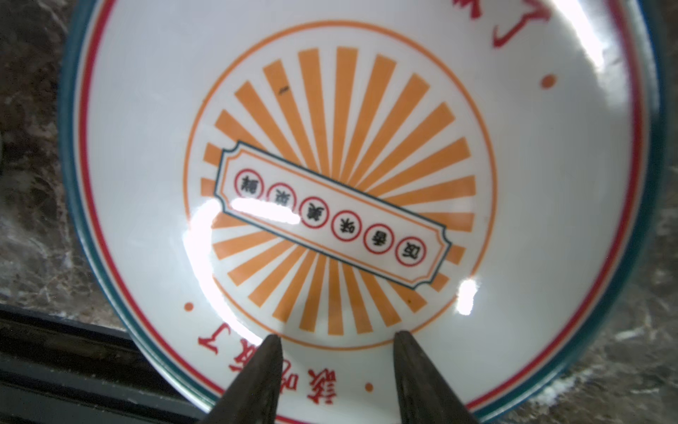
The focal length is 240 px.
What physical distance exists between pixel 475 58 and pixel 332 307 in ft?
0.35

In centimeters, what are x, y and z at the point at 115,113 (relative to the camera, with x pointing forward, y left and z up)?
(9.1, 8.6, 3.4)

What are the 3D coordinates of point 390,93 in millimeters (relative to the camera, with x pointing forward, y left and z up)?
(86, -18, 39)

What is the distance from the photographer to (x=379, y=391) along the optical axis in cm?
11.1

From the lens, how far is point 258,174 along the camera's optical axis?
96mm

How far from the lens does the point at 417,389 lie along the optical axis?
69mm

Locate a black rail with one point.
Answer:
[55, 352]

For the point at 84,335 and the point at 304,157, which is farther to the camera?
the point at 84,335

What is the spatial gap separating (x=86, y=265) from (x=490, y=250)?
0.622 ft

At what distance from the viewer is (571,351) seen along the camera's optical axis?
0.10 metres

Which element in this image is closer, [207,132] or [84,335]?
[207,132]

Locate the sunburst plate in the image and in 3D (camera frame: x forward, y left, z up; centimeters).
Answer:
[349, 147], at (9.1, -0.4, 2.2)

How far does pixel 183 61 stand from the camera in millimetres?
85

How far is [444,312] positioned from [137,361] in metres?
0.17

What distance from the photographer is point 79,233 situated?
0.333 ft

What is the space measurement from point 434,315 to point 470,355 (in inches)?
0.95

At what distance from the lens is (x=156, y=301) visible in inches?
4.40

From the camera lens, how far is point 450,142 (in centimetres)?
9.0
